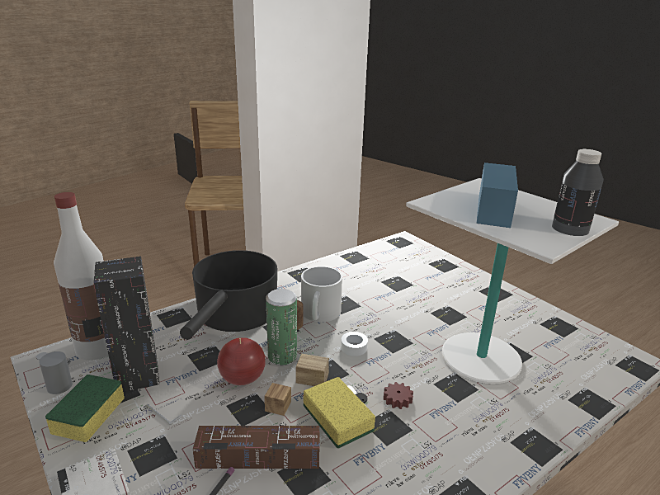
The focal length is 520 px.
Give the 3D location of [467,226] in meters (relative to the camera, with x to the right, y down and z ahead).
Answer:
(0.206, -0.032, 0.776)

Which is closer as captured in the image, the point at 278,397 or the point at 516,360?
the point at 278,397

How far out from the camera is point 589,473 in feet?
5.438

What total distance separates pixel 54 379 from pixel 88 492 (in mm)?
250

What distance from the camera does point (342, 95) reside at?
2.085m

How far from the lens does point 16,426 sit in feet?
5.805

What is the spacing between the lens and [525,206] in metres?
0.852

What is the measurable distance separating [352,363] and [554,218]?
424 millimetres

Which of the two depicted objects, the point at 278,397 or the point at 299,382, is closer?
the point at 278,397

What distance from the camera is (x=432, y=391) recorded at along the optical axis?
34.67 inches

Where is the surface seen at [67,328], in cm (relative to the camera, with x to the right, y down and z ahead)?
(-115.5, 35.7, 227.6)

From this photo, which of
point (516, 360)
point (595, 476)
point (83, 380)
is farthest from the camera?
point (595, 476)

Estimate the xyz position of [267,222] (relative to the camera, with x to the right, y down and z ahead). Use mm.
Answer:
(-252, -102, 2098)

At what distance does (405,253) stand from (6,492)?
4.513 ft

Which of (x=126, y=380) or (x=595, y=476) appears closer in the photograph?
(x=126, y=380)

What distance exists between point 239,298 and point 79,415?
333 mm

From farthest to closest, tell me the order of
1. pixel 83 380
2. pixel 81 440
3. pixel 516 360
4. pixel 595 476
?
pixel 595 476, pixel 516 360, pixel 83 380, pixel 81 440

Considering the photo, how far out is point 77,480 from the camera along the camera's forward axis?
2.205ft

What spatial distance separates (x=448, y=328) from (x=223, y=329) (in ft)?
1.476

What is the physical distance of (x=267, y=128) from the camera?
1.935 metres

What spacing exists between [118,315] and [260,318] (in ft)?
0.982

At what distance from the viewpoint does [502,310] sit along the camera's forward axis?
3.644ft

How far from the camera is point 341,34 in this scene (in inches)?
77.77
